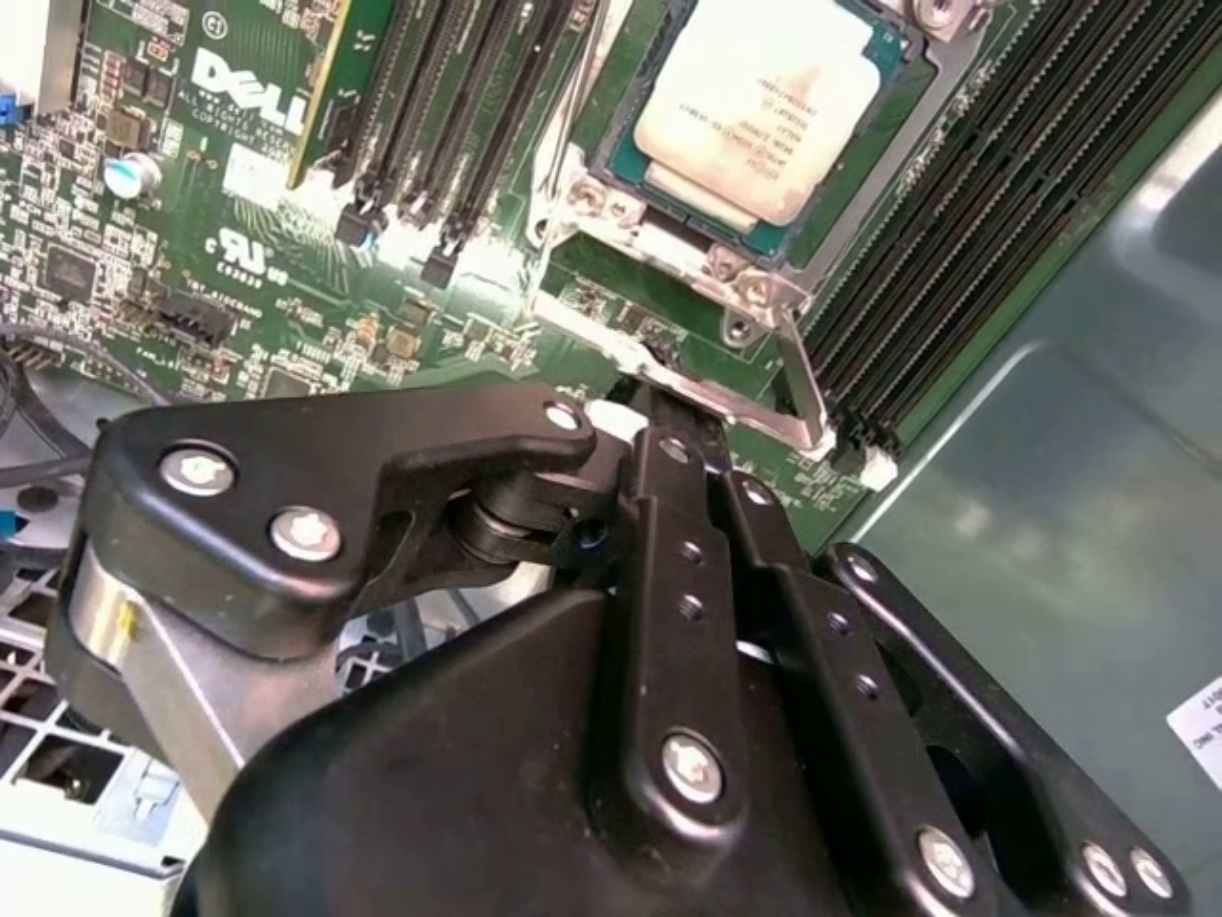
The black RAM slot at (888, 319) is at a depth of 0.194 m.
